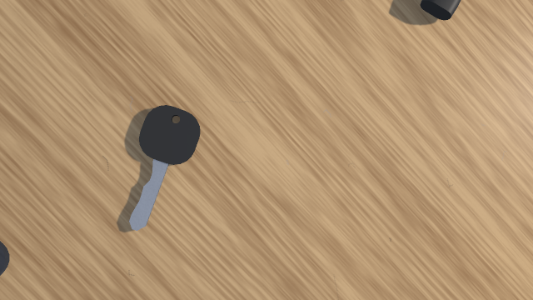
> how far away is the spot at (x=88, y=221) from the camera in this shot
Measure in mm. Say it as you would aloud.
One hundred seventy-five millimetres
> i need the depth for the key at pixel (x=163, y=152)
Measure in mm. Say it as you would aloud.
One hundred seventy-six millimetres
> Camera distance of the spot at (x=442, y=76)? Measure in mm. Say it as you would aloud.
One hundred ninety-seven millimetres
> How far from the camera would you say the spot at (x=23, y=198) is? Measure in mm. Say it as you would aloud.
One hundred seventy-two millimetres
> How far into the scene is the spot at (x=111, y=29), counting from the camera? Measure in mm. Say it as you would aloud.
One hundred seventy-nine millimetres
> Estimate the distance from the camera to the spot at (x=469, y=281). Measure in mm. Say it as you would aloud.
One hundred ninety-five millimetres
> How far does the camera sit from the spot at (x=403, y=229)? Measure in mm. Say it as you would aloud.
One hundred ninety-two millimetres
